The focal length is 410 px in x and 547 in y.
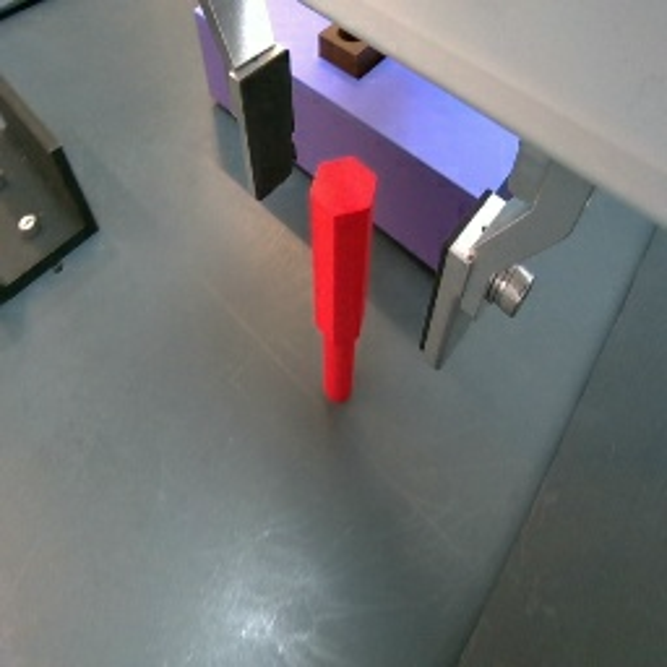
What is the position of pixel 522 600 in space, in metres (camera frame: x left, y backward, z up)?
(-0.074, -0.153, -0.076)

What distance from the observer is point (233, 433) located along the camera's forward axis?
0.20m

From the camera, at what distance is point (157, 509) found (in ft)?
0.61

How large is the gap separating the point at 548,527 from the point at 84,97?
39.1 cm

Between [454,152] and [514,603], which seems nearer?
[514,603]

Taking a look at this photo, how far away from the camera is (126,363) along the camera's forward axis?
22.0 cm

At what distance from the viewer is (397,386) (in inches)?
8.41

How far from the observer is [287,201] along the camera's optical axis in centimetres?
27.5

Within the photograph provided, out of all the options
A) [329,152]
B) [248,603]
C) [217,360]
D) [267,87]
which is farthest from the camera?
[329,152]

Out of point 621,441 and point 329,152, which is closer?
point 621,441

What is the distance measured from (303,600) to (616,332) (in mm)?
188

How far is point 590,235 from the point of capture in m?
0.26

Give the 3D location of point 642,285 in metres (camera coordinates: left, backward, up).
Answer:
(-0.176, -0.224, 0.020)

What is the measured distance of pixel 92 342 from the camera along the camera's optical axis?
0.23 m

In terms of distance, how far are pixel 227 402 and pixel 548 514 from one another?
0.15m

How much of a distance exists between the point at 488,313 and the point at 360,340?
7.6 centimetres

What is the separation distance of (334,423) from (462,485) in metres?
0.07

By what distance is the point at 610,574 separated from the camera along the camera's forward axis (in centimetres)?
14.0

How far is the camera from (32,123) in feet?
0.77

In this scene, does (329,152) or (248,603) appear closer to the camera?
(248,603)

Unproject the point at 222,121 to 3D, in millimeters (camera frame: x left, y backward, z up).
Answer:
(80, -315, 124)

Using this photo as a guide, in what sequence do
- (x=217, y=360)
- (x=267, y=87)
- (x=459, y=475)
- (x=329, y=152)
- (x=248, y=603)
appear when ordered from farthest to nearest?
(x=329, y=152), (x=217, y=360), (x=459, y=475), (x=248, y=603), (x=267, y=87)

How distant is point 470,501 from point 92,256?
24.4cm
